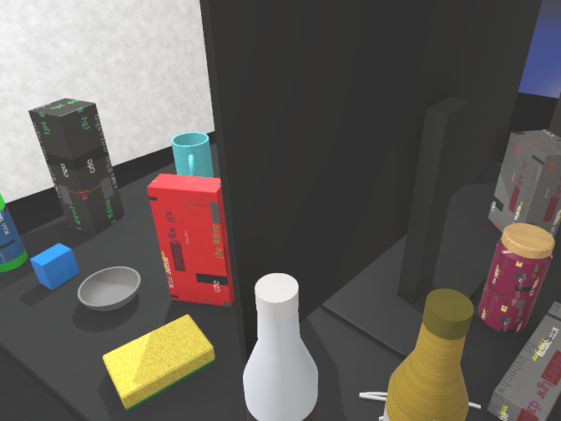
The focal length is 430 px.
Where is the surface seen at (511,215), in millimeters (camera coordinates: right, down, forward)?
(388, 9, 700)

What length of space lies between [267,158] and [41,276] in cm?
50.0

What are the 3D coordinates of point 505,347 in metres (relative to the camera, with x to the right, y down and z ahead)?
(0.283, 0.172, 0.524)

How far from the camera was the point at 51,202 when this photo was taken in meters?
2.662

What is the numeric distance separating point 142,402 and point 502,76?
0.628 meters

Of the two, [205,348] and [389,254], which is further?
[389,254]

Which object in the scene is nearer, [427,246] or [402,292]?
[427,246]

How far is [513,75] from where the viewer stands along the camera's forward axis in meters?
0.630

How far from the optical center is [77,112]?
0.676 m

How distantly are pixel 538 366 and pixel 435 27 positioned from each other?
37.7 centimetres

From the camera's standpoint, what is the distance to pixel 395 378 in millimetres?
324

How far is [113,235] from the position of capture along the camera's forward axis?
0.762 metres

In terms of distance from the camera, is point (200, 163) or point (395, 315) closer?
point (395, 315)

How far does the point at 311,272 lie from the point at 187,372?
0.691 ft

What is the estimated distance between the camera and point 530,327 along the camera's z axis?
0.550 m

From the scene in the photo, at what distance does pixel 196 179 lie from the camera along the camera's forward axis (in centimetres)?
53.7

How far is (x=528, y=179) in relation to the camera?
65.0 centimetres
